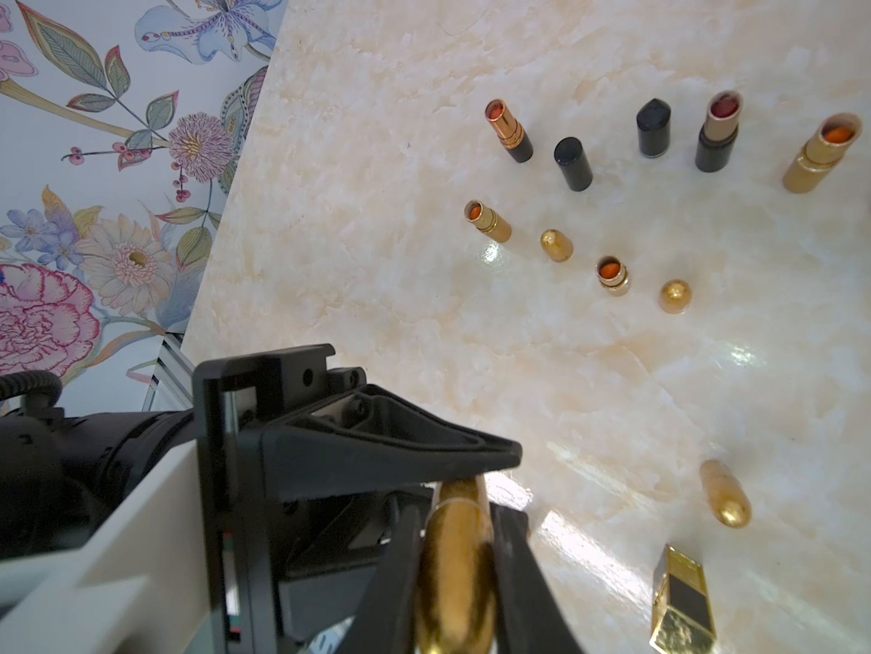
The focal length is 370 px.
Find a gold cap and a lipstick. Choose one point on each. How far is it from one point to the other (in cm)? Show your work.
Gold cap: at (555, 242), depth ≈ 27.6 cm
Lipstick: at (718, 133), depth ≈ 22.0 cm
Offset across the image ≈ 9.5 cm
Depth offset = 27.6 − 22.0 = 5.6 cm
Straight-line distance = √(offset across the image² + depth offset²) = √(9.5² + 5.6²) = 11.0 cm
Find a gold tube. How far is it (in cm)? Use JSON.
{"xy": [455, 615], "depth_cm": 6.9}
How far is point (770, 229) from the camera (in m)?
0.243
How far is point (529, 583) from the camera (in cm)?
7.0
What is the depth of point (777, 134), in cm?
24.6
